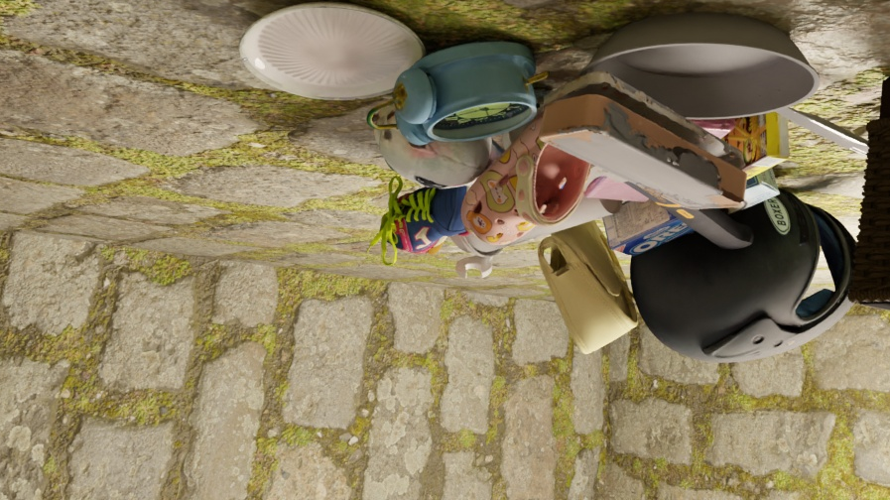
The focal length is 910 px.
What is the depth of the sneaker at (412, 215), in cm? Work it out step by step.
Edges: (377, 233), (466, 233)
Physical span parallel to the image plane ≈ 10.7 cm
Span in pixels = 466 − 377 = 89 px
Depth = focal length × physical span ÷ span in pixels = 910 × 10.7 ÷ 89 = 109.4 cm
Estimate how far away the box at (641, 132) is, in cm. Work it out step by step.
Edges: (545, 99), (744, 198)
Physical span parallel to the image plane ≈ 19.8 cm
Span in pixels = √((744 − 545)² + (198 − 99)²) = 222 px
Depth = focal length × physical span ÷ span in pixels = 910 × 19.8 ÷ 222 = 81.2 cm
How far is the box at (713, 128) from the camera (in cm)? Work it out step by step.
Edges: (587, 197), (732, 120)
Physical span parallel to the image plane ≈ 18.2 cm
Span in pixels = √((732 − 587)² + (197 − 120)²) = 164 px
Depth = focal length × physical span ÷ span in pixels = 910 × 18.2 ÷ 164 = 101.0 cm
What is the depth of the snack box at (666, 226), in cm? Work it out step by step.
Edges: (605, 233), (778, 192)
Physical span parallel to the image plane ≈ 22.4 cm
Span in pixels = √((778 − 605)² + (233 − 192)²) = 178 px
Depth = focal length × physical span ÷ span in pixels = 910 × 22.4 ÷ 178 = 114.5 cm
